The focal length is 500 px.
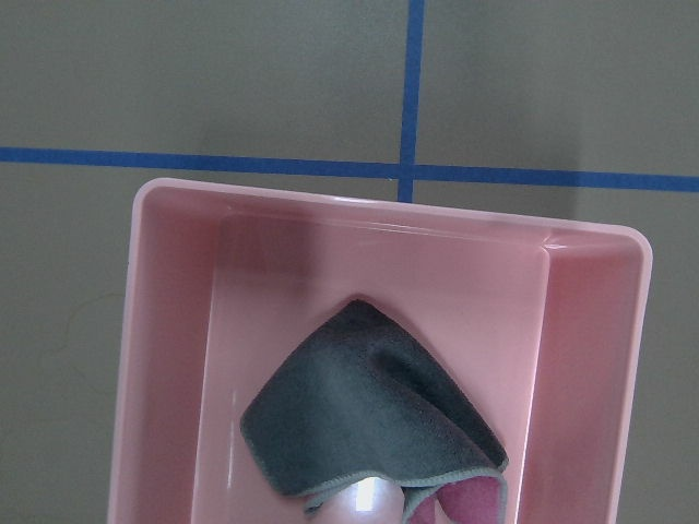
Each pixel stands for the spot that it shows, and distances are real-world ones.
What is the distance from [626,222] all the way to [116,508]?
344 millimetres

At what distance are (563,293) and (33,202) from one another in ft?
1.183

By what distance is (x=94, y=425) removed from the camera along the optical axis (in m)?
0.357

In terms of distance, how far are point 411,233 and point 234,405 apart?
169 millimetres

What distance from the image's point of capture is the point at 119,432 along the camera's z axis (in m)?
0.251

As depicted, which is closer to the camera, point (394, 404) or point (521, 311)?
point (394, 404)

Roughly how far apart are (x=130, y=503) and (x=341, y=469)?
0.119m

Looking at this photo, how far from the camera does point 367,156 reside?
0.338 meters

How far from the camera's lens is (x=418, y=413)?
0.296m

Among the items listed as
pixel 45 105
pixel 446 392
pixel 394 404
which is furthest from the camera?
pixel 45 105

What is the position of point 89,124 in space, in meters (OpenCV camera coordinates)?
(-0.180, -0.093, 0.347)

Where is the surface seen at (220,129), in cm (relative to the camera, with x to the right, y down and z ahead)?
(-8.9, -8.9, 34.2)

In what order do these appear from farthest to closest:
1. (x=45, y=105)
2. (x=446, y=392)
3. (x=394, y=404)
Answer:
(x=45, y=105), (x=446, y=392), (x=394, y=404)

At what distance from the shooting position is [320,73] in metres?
0.337

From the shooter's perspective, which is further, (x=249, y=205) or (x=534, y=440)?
(x=534, y=440)

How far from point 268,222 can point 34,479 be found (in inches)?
9.96

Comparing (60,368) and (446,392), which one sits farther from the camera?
(60,368)

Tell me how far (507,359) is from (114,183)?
29.3 centimetres

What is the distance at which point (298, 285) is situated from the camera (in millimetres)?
342

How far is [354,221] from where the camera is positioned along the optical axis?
330 millimetres

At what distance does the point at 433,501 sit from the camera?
12.72 inches

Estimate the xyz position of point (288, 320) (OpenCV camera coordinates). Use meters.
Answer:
(-0.042, 0.041, 0.343)

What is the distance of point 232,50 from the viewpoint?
339mm
